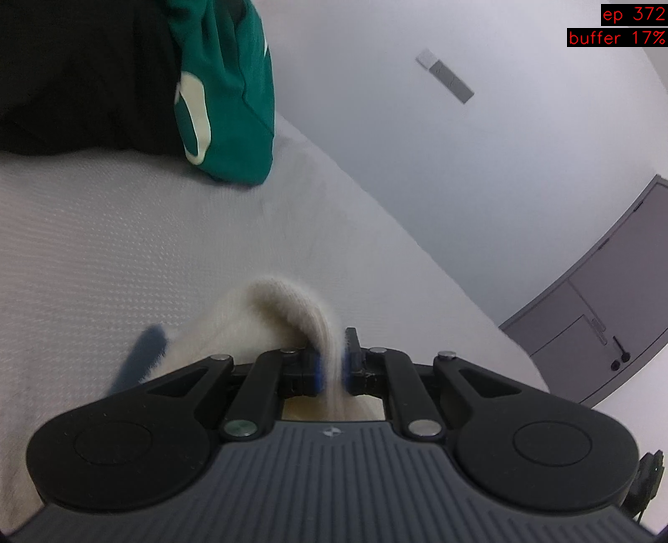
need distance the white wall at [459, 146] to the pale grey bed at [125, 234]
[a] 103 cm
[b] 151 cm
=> b
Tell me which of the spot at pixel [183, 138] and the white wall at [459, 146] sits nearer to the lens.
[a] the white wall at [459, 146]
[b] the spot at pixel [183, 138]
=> b
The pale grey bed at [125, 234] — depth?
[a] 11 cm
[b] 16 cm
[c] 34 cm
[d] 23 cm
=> d
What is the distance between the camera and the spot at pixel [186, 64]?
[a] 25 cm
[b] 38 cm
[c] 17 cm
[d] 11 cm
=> a
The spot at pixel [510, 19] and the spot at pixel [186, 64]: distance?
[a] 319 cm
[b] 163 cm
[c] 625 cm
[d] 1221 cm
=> b
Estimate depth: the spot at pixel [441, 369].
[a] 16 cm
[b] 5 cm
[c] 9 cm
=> c
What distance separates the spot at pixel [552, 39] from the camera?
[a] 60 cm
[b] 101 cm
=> b
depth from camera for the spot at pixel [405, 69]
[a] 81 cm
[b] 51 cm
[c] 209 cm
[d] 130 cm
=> d
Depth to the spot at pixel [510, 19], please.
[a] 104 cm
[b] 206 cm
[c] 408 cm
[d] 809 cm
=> a
